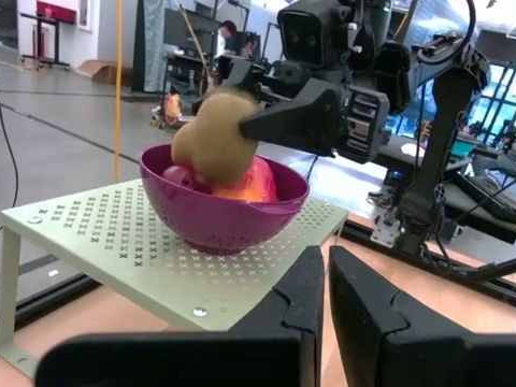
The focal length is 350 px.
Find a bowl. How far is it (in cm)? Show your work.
Pixel: (221, 225)
Opposite edges: (145, 192), (296, 214)
Apparent size = sqrt((296 - 145)**2 + (214 - 192)**2) = 153 px
Real size ~ 11.8 cm
Depth = focal length * real size / apparent size = 350 * 11.8 / 153 = 27.0 cm
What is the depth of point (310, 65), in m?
0.309
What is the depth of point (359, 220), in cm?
87.9
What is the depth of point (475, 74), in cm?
54.8
